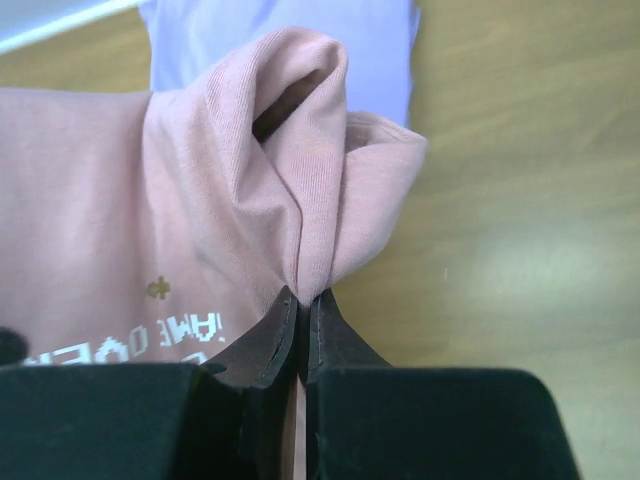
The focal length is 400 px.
Input: how far away is pixel column 213, row 200 from the camera in this shot
Report lengths in centimeters.
Output: 13.7 cm
Input: Of the two, pixel column 178, row 308 and pixel column 572, row 126, which one is farther back?
Output: pixel column 572, row 126
Input: I'd like the distance from the camera to pixel column 435, row 100. Report lengths in centimeters.
Output: 31.9 cm
